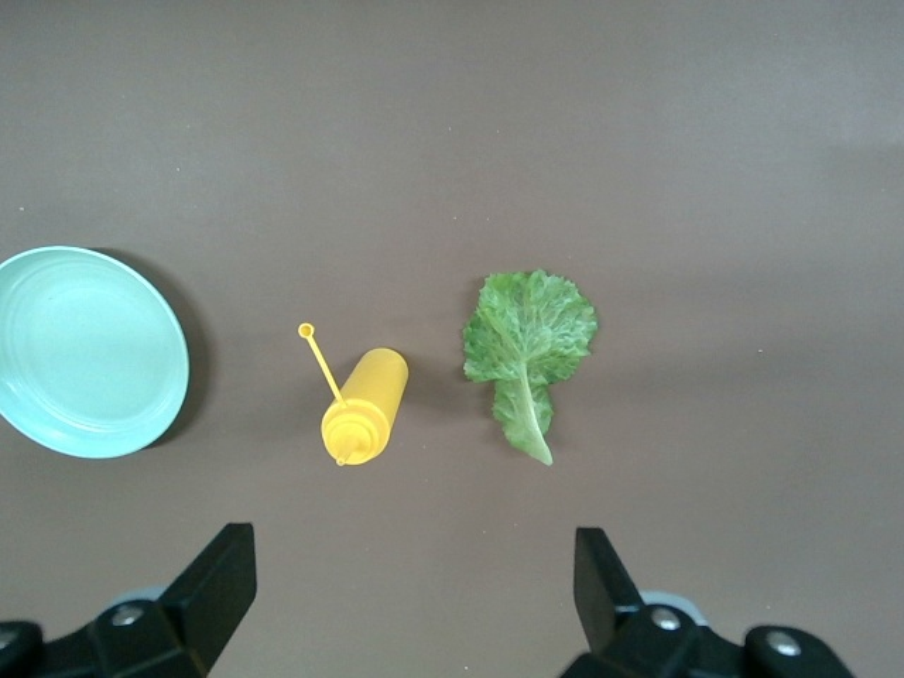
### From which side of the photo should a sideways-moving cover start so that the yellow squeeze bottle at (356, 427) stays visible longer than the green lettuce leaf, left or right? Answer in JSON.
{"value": "right"}

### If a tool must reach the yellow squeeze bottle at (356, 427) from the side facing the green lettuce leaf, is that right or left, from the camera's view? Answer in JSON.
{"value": "right"}

